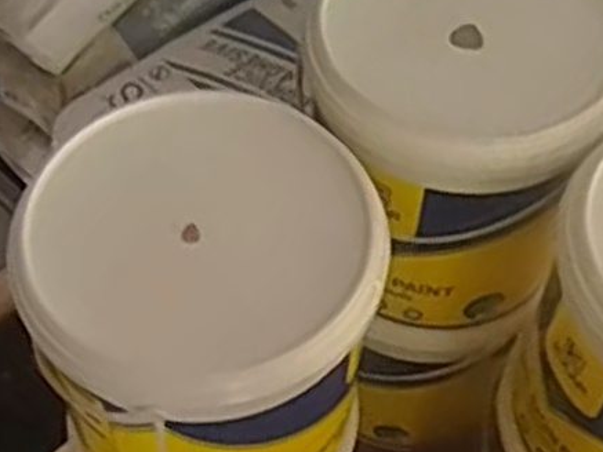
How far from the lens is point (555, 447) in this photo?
23.99 inches

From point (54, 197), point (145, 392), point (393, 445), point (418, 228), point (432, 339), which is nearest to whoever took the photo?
point (145, 392)

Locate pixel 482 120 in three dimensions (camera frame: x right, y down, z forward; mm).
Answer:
(99, -57, 581)

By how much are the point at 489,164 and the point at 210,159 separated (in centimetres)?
14.9

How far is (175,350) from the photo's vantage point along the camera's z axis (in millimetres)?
473

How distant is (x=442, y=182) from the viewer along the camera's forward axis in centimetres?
57.3

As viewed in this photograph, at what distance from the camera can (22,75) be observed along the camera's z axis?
1.68m

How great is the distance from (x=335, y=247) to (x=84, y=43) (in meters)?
1.19

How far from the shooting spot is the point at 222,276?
504mm

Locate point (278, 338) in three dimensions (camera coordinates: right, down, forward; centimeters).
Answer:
(-1.1, 5.2, 47.5)

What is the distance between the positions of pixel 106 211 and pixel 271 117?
0.312 ft

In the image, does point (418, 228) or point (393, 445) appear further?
point (393, 445)

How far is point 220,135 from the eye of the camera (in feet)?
1.75

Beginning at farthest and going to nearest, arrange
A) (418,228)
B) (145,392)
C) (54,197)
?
(418,228) > (54,197) > (145,392)

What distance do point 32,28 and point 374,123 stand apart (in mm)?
1067

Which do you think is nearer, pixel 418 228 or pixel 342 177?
pixel 342 177

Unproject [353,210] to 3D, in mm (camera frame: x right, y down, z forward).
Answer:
(26, -7, 515)

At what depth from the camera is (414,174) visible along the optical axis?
574 mm

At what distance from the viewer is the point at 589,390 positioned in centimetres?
54.6

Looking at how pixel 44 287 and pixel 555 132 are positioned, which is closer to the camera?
pixel 44 287

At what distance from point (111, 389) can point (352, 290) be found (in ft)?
0.40

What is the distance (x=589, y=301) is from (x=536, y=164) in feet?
0.31

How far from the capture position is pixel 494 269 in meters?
0.66
